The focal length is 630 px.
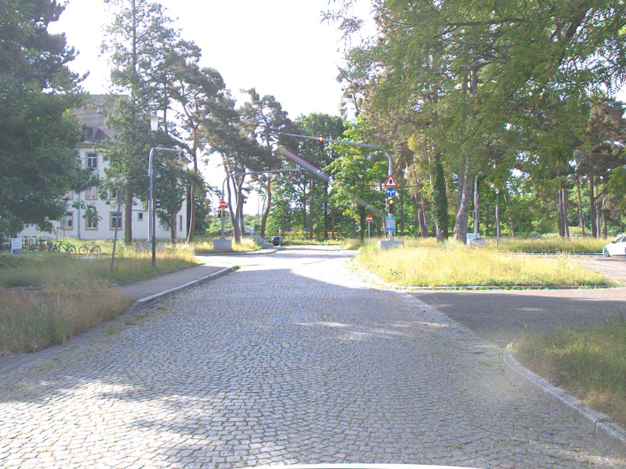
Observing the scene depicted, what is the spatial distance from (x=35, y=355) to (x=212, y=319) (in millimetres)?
3418

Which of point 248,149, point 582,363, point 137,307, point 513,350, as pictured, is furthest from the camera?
point 248,149

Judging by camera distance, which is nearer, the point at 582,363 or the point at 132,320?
the point at 582,363

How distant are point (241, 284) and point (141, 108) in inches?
1490

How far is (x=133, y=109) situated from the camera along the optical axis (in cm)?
5331

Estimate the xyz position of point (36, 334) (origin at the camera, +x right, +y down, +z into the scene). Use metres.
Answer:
(-4.12, 1.43, 9.58)

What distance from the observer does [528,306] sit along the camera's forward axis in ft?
43.5

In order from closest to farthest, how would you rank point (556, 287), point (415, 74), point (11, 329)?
point (415, 74) < point (11, 329) < point (556, 287)

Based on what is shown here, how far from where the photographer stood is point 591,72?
8212 millimetres

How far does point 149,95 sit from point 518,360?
48.7m

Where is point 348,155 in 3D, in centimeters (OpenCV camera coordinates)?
(378, -814, 6805)

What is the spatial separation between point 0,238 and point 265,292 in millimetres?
7009

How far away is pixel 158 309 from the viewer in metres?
13.8

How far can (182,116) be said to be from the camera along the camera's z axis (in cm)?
5491

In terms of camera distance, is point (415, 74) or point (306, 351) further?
point (306, 351)

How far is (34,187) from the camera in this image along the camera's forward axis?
43.0 ft

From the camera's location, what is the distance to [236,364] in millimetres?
7510

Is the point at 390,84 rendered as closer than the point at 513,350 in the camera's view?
No

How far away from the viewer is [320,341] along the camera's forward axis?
29.6ft

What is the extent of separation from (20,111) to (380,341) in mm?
7777

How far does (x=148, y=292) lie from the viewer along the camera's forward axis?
52.8 feet

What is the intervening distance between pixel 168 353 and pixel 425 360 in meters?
3.36

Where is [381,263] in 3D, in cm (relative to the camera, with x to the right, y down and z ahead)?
(269, 109, 2474)
